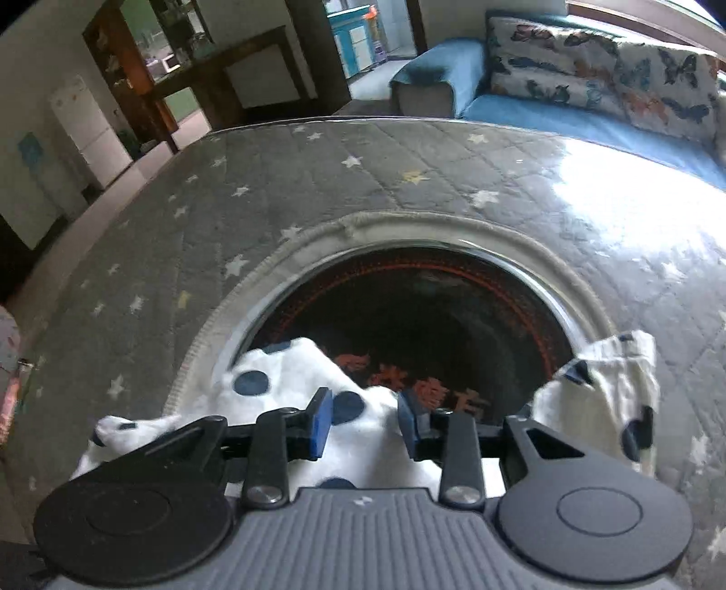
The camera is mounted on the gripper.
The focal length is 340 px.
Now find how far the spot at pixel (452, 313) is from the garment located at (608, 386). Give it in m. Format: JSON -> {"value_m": 0.115}
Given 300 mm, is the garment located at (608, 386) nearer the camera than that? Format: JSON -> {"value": true}
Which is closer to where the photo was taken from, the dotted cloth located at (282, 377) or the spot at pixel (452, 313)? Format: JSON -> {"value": "dotted cloth located at (282, 377)"}
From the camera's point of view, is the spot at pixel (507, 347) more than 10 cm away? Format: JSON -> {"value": true}
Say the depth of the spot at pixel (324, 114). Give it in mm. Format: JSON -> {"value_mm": 2087}
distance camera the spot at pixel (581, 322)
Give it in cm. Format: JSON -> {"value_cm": 18.4}
